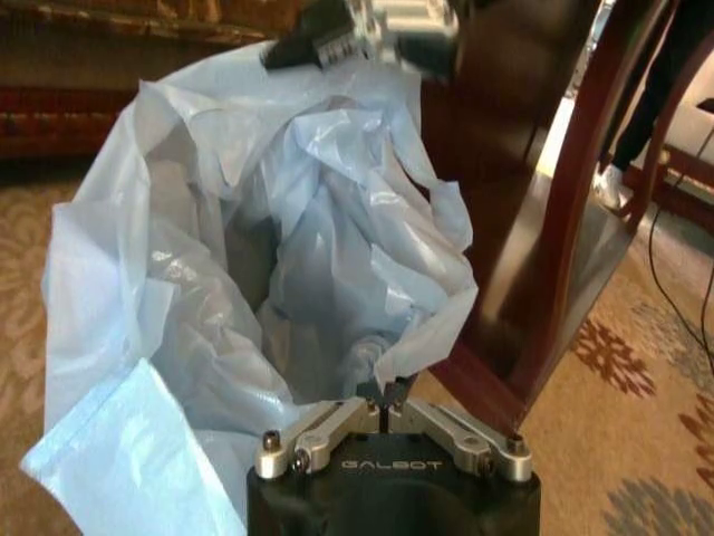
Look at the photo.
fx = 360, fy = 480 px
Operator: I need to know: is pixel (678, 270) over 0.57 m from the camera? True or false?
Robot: True
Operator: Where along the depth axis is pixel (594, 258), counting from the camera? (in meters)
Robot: About 1.095 m from the camera.
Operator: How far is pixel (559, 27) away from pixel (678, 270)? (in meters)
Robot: About 0.885 m.
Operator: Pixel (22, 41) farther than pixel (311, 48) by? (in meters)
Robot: by 0.315 m
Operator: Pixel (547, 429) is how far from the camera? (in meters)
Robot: About 0.646 m from the camera.
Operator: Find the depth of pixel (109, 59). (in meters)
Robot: Maybe 0.642 m.
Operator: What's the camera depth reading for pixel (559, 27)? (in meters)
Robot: Around 1.149 m.
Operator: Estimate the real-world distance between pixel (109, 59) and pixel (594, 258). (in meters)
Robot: About 1.264 m, straight-line.
